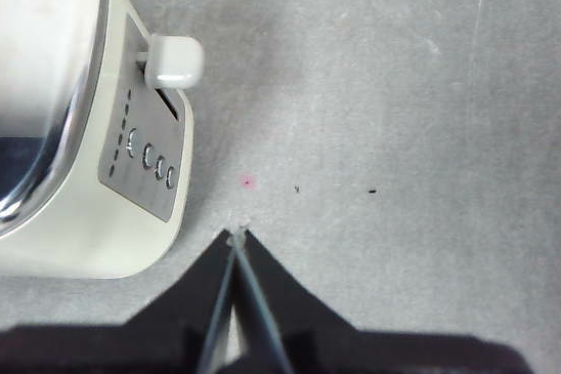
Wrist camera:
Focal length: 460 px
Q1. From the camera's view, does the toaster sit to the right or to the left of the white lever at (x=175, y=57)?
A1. left

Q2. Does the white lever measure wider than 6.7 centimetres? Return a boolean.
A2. false

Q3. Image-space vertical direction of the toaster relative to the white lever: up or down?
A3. down

